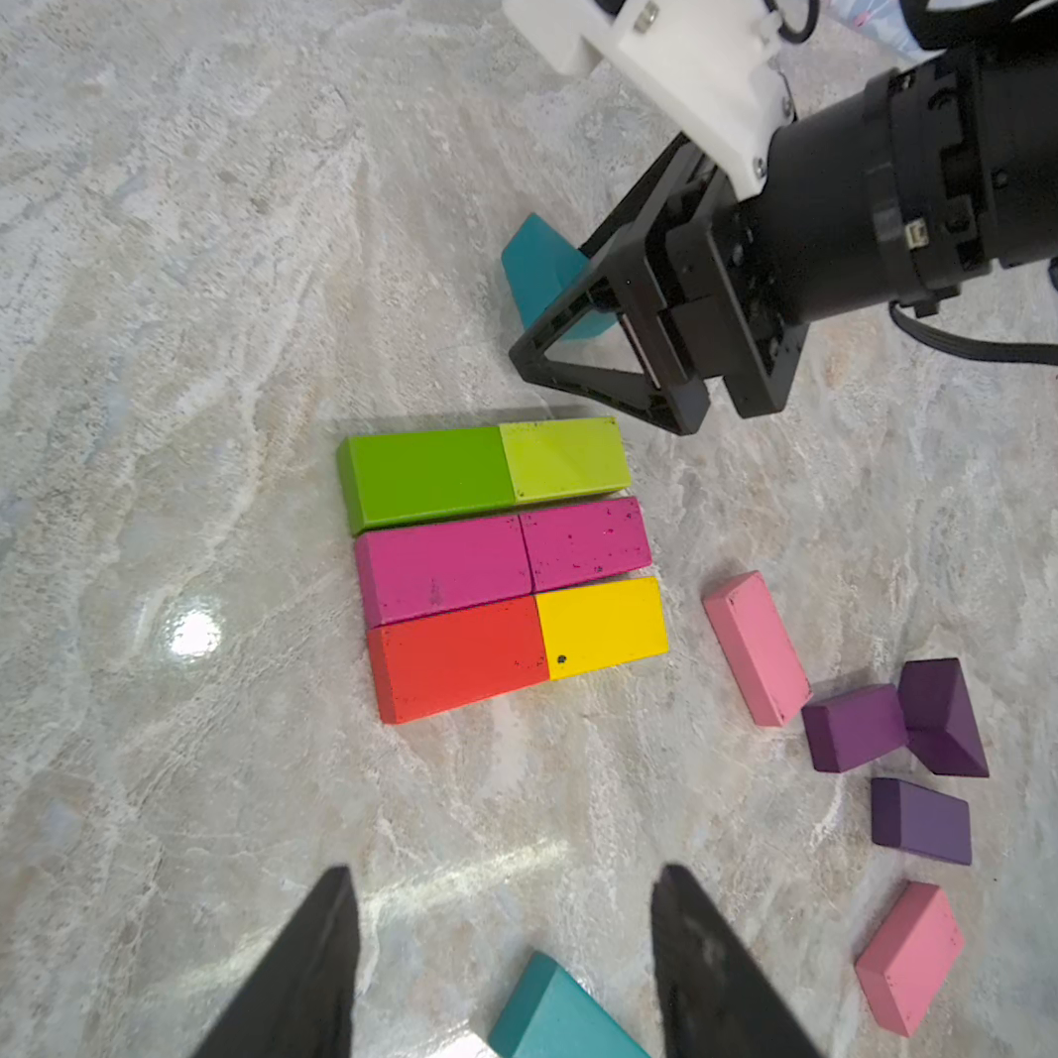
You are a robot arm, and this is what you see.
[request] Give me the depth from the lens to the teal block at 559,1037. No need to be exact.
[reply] 21cm.
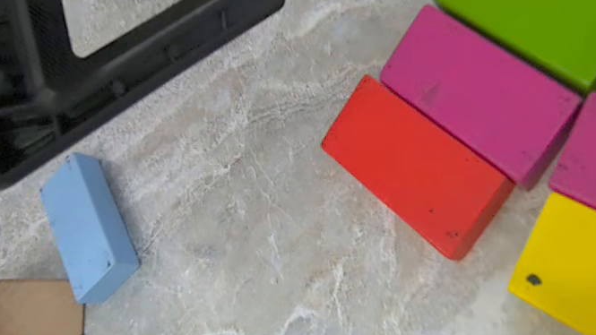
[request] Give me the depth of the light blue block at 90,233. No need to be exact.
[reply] 26cm.
